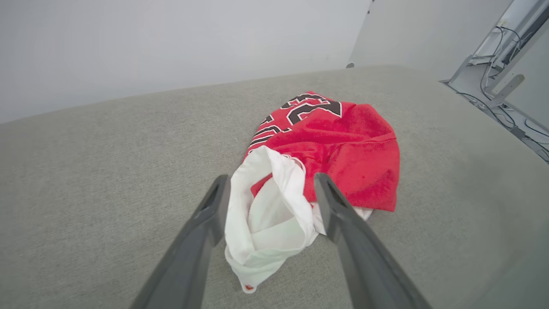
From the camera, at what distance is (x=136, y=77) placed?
1.627 ft

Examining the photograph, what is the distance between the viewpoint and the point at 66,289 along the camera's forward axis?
7.29 inches

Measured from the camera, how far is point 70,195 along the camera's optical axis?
0.808 feet

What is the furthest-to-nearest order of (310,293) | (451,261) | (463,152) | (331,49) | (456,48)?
1. (456,48)
2. (331,49)
3. (463,152)
4. (451,261)
5. (310,293)

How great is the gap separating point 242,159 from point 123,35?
39.0cm

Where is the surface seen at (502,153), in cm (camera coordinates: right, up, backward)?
(45.5, -0.9, -39.4)

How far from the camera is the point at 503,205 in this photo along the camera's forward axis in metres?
0.317

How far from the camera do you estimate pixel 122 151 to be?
0.299 m

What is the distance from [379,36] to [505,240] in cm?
84.7

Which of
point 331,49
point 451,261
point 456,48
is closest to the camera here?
point 451,261

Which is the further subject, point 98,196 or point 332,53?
point 332,53

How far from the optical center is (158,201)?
251mm

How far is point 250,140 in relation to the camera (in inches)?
13.00

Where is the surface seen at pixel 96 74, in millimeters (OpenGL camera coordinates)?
(-391, 165, -453)

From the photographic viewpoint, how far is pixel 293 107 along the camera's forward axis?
328mm

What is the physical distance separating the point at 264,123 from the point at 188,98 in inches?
7.02

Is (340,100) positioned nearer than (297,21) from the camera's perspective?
Yes

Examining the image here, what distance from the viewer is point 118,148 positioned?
0.302 metres

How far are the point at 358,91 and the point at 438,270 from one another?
0.355m

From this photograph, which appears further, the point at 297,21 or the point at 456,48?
the point at 456,48

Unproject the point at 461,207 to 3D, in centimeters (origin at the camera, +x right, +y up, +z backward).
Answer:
(28.1, -8.6, -30.3)

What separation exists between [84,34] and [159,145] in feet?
1.027

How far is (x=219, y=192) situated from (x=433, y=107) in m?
0.549
